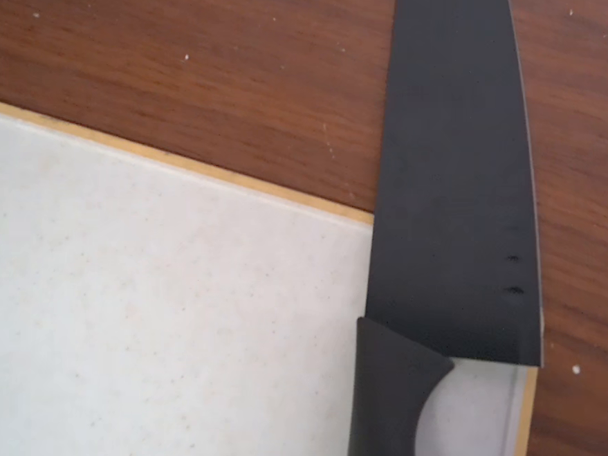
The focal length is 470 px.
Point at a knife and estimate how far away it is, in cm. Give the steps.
Pixel: (454, 259)
Opposite edges: (358, 320), (541, 345)
Size in pixels = sqrt((541 - 358)**2 + (345 - 320)**2) = 185 px
Actual size ~ 7.2 cm
Distance = focal length * actual size / size in pixels = 470 * 7.2 / 185 = 18.3 cm
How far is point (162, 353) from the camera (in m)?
0.173
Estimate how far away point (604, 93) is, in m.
0.229
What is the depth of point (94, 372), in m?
0.169
